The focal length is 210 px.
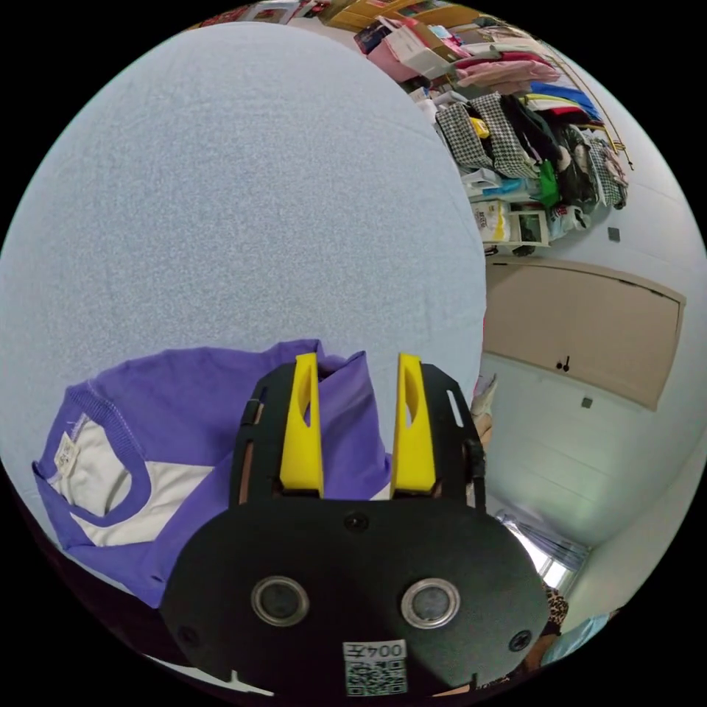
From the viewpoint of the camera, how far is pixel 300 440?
73mm

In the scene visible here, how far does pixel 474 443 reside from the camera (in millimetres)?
71

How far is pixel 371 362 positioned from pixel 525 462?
10.240 feet

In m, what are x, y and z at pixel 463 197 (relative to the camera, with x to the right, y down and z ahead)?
(0.160, -0.239, 0.228)

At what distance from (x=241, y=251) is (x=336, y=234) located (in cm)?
7.3

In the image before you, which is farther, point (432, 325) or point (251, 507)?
point (432, 325)

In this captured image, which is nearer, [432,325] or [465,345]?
[432,325]

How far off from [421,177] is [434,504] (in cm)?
28.6

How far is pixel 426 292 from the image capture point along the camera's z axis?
0.725 ft

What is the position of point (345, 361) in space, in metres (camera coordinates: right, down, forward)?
(-0.008, 0.002, 0.173)

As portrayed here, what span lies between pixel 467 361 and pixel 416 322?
16.7 centimetres

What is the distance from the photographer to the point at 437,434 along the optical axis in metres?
0.075

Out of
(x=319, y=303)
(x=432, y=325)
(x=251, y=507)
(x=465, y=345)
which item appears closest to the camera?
(x=251, y=507)

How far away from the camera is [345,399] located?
0.574ft

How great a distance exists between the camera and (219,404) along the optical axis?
0.126 metres

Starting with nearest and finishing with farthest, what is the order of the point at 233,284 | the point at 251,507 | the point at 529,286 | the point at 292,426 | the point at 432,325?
1. the point at 251,507
2. the point at 292,426
3. the point at 233,284
4. the point at 432,325
5. the point at 529,286

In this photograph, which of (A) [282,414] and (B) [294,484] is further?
(A) [282,414]

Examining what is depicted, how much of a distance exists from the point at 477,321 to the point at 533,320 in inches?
74.56

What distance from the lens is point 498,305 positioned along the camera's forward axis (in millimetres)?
1758

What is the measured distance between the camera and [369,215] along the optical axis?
6.17 inches

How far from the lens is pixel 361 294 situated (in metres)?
0.173

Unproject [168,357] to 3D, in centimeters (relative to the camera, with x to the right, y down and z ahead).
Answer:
(-11.9, -0.1, 10.1)

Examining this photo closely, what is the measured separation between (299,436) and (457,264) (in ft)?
0.934
